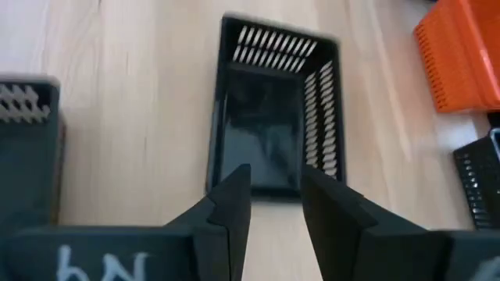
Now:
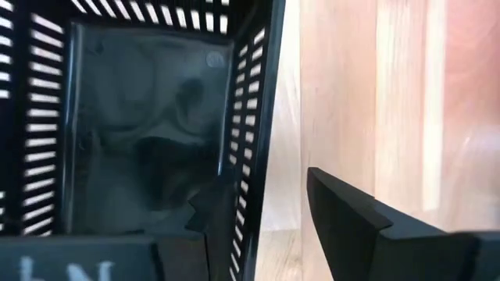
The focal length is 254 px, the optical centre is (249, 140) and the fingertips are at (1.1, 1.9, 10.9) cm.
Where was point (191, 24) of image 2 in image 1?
[283, 68]
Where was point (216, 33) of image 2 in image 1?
[292, 72]
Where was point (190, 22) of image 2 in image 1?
[283, 66]
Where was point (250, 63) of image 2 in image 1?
[320, 84]
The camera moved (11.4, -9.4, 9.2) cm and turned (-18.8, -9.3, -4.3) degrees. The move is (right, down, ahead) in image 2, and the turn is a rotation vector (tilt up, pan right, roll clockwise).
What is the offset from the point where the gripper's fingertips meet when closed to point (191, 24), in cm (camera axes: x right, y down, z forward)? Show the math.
Match in image 1: (283, 68)
Lens distortion: small
Without the rotation = (283, 68) rotated by (18.8, 9.3, 4.3) degrees = (347, -36)
Parallax in x = 347 - 191 = 156 px
Pixels from centre = 347 - 249 = 98 px
Depth = (focal length * move right - pixels from centre * move ahead) / parallax = (254 * 11.4 - 98 * 9.2) / 156 = (2895.6 - 901.6) / 156 = 1994 / 156 = 12.8 cm
Right of the camera = (x - centre x) * depth / focal length = (191 - 249) * 12.8 / 254 = -2.9 cm
Down from the camera = (y - centre y) * depth / focal length = (24 - 140) * 12.8 / 254 = -5.8 cm
Offset = (right, down, depth) - fingertips = (-2.9, -5.8, 12.8) - (1.1, 1.9, 10.9) = (-4.0, -7.7, 1.9) cm
Would the fingertips close on that exact spot? no
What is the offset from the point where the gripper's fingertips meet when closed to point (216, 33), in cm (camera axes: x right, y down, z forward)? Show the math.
Match in image 1: (292, 72)
Lens distortion: small
Without the rotation = (292, 72) rotated by (18.8, 9.3, 4.3) degrees = (357, -30)
Parallax in x = 357 - 216 = 141 px
Pixels from centre = 357 - 249 = 108 px
Depth = (focal length * move right - pixels from centre * move ahead) / parallax = (254 * 11.4 - 108 * 9.2) / 141 = (2895.6 - 993.6) / 141 = 1902 / 141 = 13.5 cm
Right of the camera = (x - centre x) * depth / focal length = (216 - 249) * 13.5 / 254 = -1.8 cm
Down from the camera = (y - centre y) * depth / focal length = (33 - 140) * 13.5 / 254 = -5.7 cm
Offset = (right, down, depth) - fingertips = (-1.8, -5.7, 13.5) - (1.1, 1.9, 10.9) = (-2.9, -7.6, 2.6) cm
Would the fingertips close on that exact spot? no
